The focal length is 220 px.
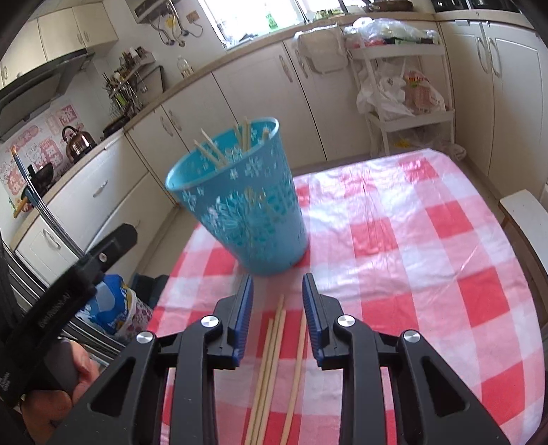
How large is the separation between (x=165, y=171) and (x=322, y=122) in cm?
103.1

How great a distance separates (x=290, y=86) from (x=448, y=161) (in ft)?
2.649

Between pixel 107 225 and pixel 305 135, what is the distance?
1182 millimetres

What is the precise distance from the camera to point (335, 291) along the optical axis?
219mm

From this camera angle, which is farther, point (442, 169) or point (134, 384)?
point (442, 169)

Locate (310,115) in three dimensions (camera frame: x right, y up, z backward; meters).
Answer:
(0.173, 0.513, -0.937)

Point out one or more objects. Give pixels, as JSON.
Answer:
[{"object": "bench", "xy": [532, 222]}]

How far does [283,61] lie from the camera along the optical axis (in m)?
0.767

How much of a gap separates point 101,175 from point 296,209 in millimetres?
1269

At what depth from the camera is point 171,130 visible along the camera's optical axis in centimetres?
108.8

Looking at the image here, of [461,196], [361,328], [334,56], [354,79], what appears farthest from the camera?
[354,79]

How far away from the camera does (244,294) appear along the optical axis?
10.2cm

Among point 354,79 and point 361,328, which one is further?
point 354,79

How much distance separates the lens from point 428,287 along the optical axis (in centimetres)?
17.2

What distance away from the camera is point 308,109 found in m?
0.917

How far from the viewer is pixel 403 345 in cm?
5.8

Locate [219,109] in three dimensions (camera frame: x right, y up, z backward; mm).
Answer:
(-282, 577, -982)

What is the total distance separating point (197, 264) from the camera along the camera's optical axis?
0.337 m
